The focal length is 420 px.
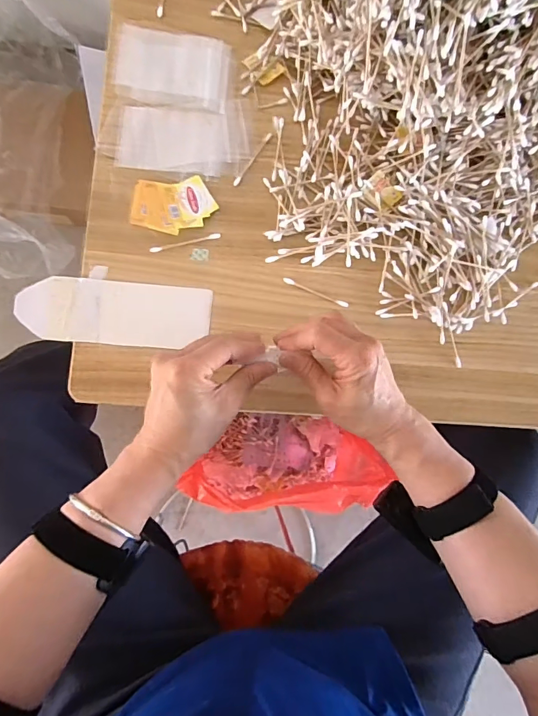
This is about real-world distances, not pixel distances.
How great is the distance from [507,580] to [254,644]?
0.238 meters

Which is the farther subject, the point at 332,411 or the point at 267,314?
the point at 267,314

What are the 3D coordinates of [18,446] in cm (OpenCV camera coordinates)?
(-29.5, 10.4, 51.2)

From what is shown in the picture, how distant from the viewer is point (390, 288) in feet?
1.553

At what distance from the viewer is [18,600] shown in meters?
0.290

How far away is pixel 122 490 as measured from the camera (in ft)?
1.043

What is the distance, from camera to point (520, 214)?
1.597 ft

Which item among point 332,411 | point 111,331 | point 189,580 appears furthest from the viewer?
point 189,580

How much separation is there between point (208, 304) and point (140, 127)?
0.216 meters

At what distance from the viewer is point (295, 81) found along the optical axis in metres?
0.477

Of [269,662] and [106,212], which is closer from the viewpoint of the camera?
[269,662]

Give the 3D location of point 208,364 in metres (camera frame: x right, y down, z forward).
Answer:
(-0.047, 0.005, 0.329)

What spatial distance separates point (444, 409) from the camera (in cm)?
47.0

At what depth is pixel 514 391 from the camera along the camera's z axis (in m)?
0.482

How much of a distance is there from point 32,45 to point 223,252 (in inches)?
46.53

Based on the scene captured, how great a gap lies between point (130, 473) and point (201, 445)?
2.15 inches

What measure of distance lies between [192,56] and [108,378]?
0.373 metres

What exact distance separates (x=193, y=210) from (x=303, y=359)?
0.218 m

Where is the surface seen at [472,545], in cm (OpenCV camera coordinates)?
(15.5, 14.2, 32.2)

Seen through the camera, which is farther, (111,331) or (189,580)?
(189,580)

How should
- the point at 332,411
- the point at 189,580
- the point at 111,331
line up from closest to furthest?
the point at 332,411, the point at 111,331, the point at 189,580

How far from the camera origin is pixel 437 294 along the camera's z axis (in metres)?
0.471

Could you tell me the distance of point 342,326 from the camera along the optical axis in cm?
36.1
